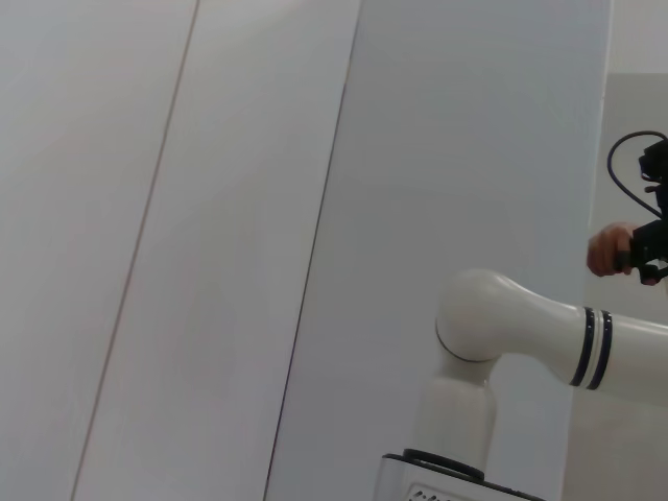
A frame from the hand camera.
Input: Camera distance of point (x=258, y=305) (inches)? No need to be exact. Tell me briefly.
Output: From the viewpoint of this photo, point (x=258, y=305) is 33 in away.
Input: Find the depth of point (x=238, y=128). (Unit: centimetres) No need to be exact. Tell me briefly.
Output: From the viewpoint of this photo, point (x=238, y=128) is 76 cm away.
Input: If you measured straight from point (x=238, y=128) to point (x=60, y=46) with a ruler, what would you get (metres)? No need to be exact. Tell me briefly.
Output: Measured point to point, point (x=238, y=128) and point (x=60, y=46) are 0.28 m apart.
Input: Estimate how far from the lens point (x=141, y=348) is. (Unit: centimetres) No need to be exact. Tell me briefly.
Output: Seen from the camera, point (x=141, y=348) lies at a depth of 63 cm.
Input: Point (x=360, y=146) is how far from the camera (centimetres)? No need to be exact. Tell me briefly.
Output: From where the picture was taken, point (x=360, y=146) is about 101 cm away.
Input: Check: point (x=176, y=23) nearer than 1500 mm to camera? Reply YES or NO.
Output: YES
